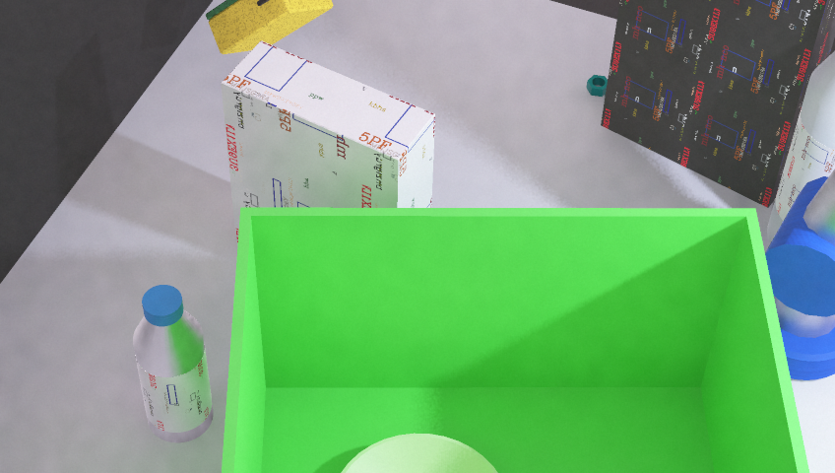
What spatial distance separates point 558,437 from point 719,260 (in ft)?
0.676

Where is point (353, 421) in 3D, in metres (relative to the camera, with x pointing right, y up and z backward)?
(-0.053, -0.151, -1.319)

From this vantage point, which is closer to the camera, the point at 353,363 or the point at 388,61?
the point at 353,363

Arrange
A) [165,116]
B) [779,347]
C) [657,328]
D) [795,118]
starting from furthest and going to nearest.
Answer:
[165,116] → [795,118] → [657,328] → [779,347]

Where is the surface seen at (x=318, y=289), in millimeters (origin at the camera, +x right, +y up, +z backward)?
(-76, -41, -1240)

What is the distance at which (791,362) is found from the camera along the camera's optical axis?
1.340 metres

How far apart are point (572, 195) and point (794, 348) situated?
0.263 metres

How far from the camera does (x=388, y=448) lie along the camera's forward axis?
1.278m

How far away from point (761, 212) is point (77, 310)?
2.048 ft

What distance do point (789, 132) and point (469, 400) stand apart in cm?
37.0

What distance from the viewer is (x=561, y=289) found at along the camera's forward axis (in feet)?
4.087

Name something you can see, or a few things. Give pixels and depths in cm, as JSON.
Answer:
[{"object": "nut", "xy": [596, 89], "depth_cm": 157.0}, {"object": "bottle", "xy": [172, 368], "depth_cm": 122.8}]

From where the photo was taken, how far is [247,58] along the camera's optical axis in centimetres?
131.2

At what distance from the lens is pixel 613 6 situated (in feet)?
8.866

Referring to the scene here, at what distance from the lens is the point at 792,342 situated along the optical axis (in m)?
1.342

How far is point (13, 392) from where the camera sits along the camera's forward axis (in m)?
1.334

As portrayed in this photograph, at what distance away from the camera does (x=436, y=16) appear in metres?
1.648

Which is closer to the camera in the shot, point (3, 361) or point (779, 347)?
point (779, 347)
